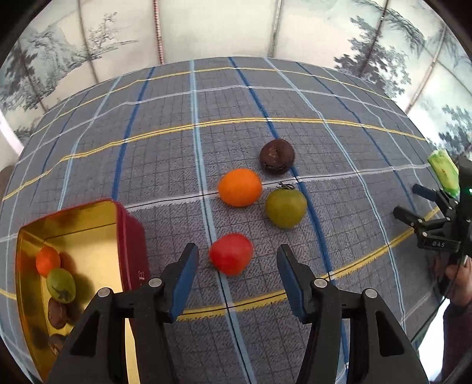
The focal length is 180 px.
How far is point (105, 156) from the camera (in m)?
0.198
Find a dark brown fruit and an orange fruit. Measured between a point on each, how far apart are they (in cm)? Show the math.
Dark brown fruit: at (276, 156), depth ≈ 18.2 cm
Orange fruit: at (239, 187), depth ≈ 15.5 cm
Gap across the image ≈ 5.2 cm
Depth gap = 18.2 − 15.5 = 2.7 cm
Distance = √(gap across the image² + depth gap²) = √(5.2² + 2.7²) = 5.9 cm
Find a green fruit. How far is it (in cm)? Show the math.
Pixel: (285, 208)
Opposite edges: (271, 191), (300, 221)
Size in the image = √((300 − 271)² + (221 − 191)²) = 42 px
Physical size ≈ 3.7 cm
Distance = focal length × physical size / size in the image = 180 × 3.7 / 42 = 15.9 cm
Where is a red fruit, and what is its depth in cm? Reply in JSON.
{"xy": [231, 258], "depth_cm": 12.6}
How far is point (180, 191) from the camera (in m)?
0.180
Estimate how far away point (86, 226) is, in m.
0.142
